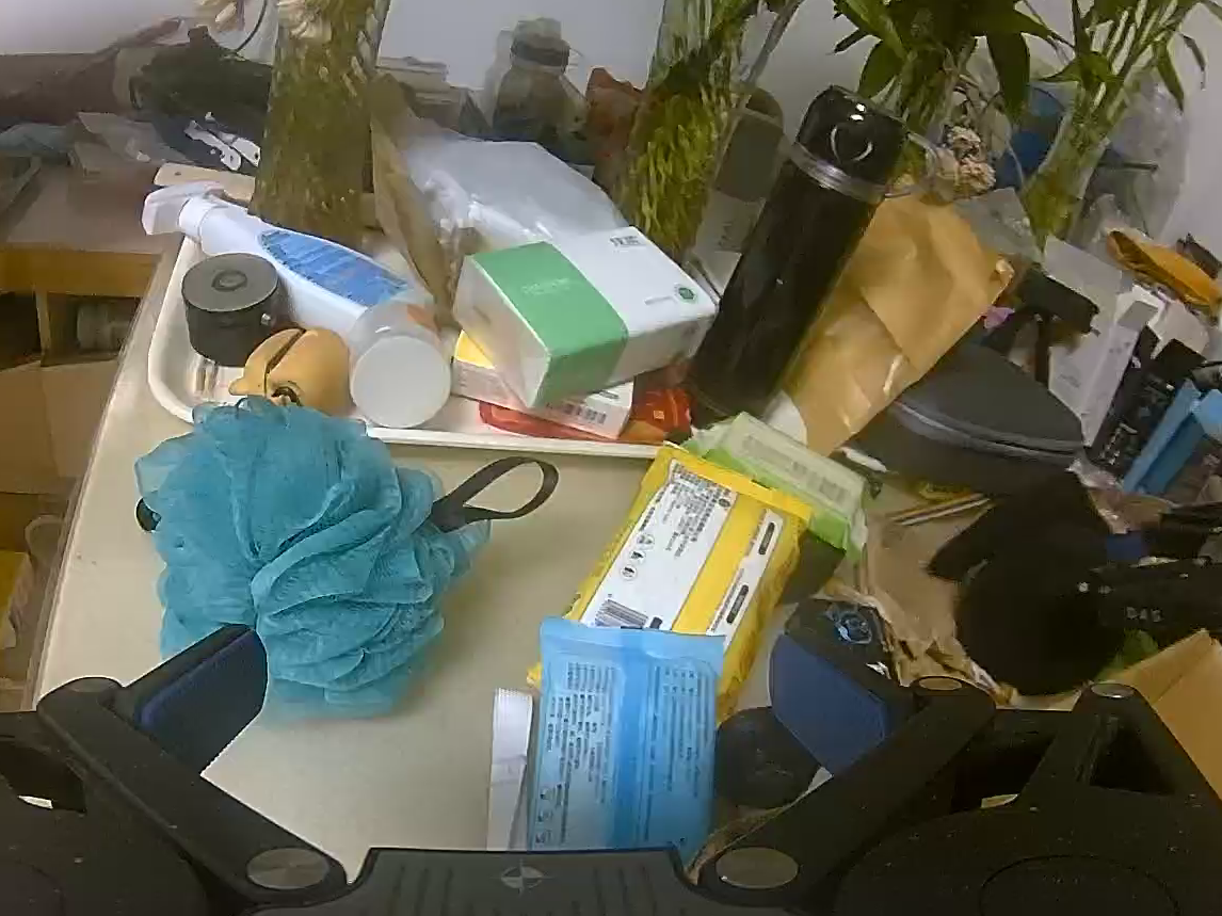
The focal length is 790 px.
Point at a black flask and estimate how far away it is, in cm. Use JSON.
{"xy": [832, 181], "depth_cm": 41.2}
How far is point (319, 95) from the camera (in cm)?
47.4
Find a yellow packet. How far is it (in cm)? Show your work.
Location: (701, 557)
Opposite edges: (618, 529), (768, 615)
Apparent span = √((768 - 618)² + (615 - 529)²) = 173 px
True span ≈ 8.2 cm
Depth = focal length × true span / apparent span = 790 × 8.2 / 173 = 37.4 cm
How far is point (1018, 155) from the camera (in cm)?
96.8
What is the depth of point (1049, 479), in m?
0.403
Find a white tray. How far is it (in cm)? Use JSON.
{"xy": [459, 427], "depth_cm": 46.1}
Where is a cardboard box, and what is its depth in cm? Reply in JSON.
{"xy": [577, 316], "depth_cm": 43.1}
